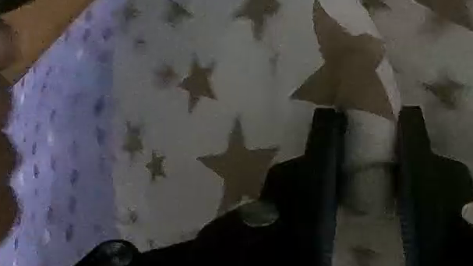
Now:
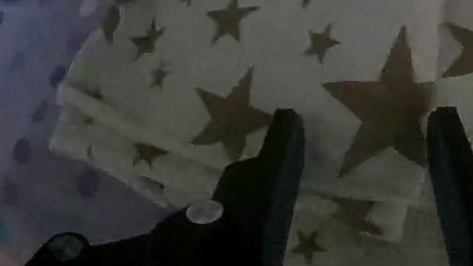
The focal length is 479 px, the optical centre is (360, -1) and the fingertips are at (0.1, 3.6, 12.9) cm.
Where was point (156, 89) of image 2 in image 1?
[160, 179]
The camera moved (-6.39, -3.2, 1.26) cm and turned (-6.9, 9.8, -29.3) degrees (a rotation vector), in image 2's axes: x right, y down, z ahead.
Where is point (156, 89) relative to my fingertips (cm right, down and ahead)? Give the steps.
Same point in image 1: (160, 179)
Lens distortion: too large to triangulate
Depth ≈ 14.5 cm
Right of the camera ≈ -6.7 cm
Down from the camera ≈ 2.9 cm
From the fingertips = (right, down, depth) − fingertips = (-6.7, 2.9, 14.5) − (0.1, 3.6, 12.9) = (-6.8, -0.7, 1.6) cm
Is that point where the fingertips would close? no
